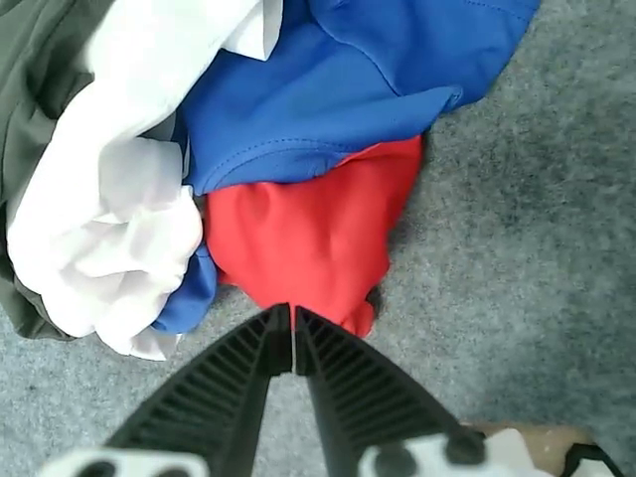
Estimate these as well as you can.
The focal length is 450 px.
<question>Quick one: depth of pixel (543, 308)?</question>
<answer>22.5 cm, roughly.</answer>
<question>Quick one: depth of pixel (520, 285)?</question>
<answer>22.7 cm, roughly.</answer>
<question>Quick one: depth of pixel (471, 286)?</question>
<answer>23.3 cm, roughly.</answer>
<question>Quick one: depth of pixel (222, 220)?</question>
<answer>20.9 cm, roughly.</answer>
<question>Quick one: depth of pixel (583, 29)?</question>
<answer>21.8 cm, roughly.</answer>
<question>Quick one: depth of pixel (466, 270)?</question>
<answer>23.3 cm, roughly.</answer>
